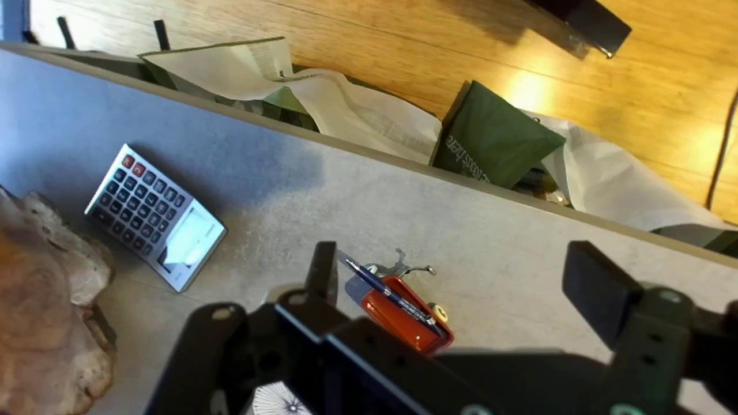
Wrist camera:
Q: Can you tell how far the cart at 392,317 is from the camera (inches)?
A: Approximately 17.4 inches
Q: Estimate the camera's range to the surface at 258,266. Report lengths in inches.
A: Approximately 19.1 inches
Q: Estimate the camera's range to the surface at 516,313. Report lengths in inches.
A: Approximately 18.5 inches
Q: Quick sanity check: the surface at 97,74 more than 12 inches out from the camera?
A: Yes
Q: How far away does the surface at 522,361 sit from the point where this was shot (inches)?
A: Approximately 3.7 inches
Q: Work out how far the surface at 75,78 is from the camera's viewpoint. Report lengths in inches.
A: Approximately 17.8 inches
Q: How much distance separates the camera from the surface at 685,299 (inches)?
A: Approximately 4.5 inches
